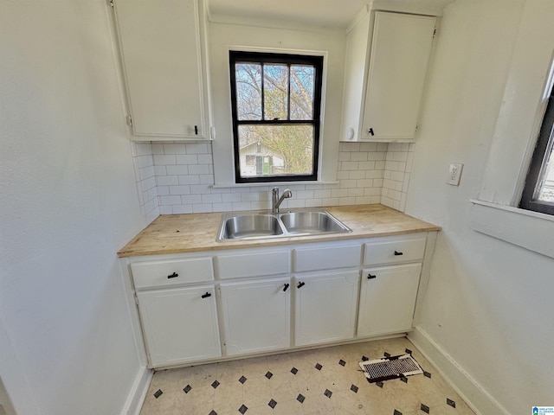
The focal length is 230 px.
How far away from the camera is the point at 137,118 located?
1.33 m

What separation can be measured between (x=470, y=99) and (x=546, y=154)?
468mm

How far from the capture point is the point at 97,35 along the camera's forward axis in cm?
108

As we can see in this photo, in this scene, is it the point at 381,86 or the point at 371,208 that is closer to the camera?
the point at 381,86

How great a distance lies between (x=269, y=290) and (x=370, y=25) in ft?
5.84

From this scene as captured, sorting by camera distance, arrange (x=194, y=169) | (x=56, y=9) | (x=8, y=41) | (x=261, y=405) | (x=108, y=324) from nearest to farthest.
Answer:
1. (x=8, y=41)
2. (x=56, y=9)
3. (x=108, y=324)
4. (x=261, y=405)
5. (x=194, y=169)

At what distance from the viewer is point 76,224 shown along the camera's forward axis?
0.91 meters

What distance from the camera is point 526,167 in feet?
3.48

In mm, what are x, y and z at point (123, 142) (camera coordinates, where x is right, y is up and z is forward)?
(-871, 371, 1279)

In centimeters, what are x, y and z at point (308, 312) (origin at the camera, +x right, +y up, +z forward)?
(21, -70, 151)

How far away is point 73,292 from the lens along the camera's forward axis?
87cm

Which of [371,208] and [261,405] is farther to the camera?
[371,208]

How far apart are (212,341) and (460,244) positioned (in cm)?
166

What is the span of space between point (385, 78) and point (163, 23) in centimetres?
137

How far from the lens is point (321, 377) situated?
1.46 m

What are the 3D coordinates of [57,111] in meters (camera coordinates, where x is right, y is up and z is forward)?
(-0.81, 0.36, 0.83)

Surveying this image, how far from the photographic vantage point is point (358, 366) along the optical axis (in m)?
1.53

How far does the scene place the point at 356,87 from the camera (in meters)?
1.60

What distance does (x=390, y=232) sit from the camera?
57.1 inches

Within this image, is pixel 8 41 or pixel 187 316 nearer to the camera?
pixel 8 41

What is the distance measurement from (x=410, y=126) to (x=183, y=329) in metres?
2.03

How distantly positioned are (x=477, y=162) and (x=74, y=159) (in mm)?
1965

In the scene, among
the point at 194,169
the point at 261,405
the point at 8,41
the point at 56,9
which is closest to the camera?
the point at 8,41
